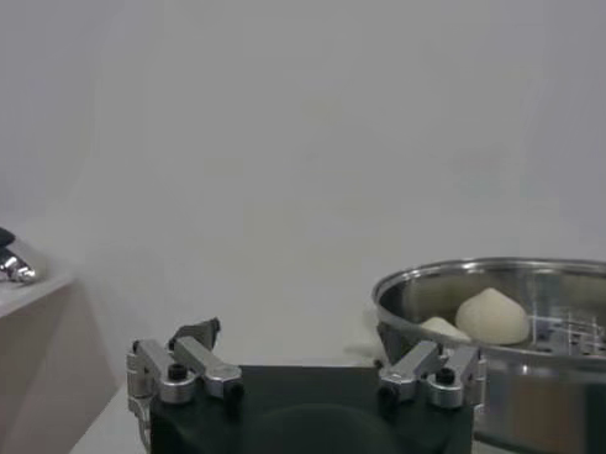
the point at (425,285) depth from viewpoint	49.1 cm
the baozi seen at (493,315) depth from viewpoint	46.7 cm
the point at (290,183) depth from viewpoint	70.0 cm
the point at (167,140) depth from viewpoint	68.3 cm
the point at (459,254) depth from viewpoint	72.5 cm
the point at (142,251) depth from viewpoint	71.1 cm
